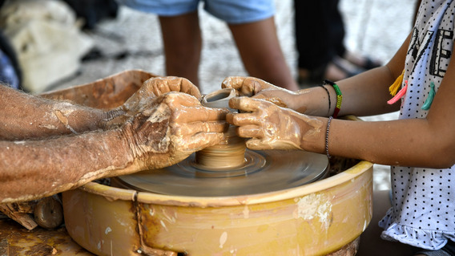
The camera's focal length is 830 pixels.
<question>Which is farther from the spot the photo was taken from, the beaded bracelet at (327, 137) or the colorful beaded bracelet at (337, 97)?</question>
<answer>the colorful beaded bracelet</answer>
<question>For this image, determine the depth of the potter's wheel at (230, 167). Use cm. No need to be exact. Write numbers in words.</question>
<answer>one hundred eleven centimetres</answer>
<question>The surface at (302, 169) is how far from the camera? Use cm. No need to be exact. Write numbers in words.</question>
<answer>one hundred ten centimetres</answer>
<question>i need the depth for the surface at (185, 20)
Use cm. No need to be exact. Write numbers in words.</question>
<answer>one hundred seventy-two centimetres</answer>
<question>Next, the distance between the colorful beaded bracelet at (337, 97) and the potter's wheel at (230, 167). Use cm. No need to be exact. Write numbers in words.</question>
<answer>twenty-one centimetres</answer>
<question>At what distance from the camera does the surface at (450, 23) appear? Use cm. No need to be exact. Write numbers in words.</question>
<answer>one hundred five centimetres</answer>
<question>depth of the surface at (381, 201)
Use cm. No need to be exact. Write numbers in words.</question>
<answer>one hundred twenty-two centimetres</answer>
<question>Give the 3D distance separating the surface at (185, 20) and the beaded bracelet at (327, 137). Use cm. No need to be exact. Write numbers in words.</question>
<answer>seventy-four centimetres</answer>
